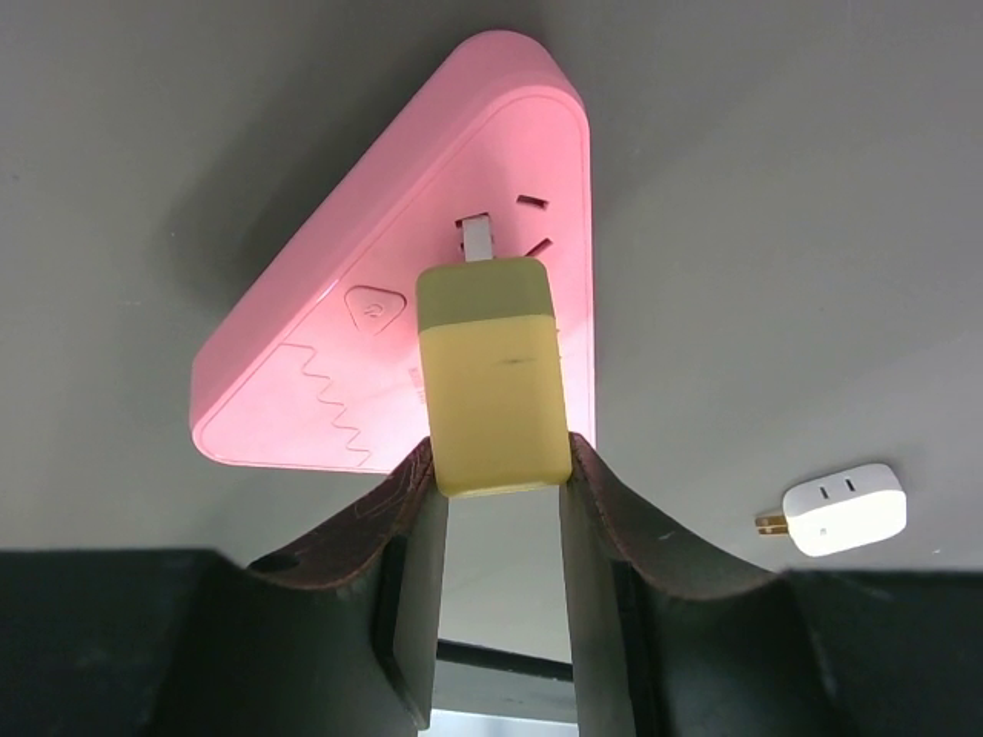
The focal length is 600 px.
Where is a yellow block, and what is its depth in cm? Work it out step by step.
Location: (489, 370)
Endpoints: (424, 382), (560, 368)
Apparent span = √((560 - 424)² + (382 - 368)²) = 137 px
Actual span ≈ 2.7 cm
Depth = focal length × actual span / apparent span = 600 × 2.7 / 137 = 11.8 cm
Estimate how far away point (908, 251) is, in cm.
19.1
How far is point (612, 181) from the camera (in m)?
0.16
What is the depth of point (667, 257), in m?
0.18
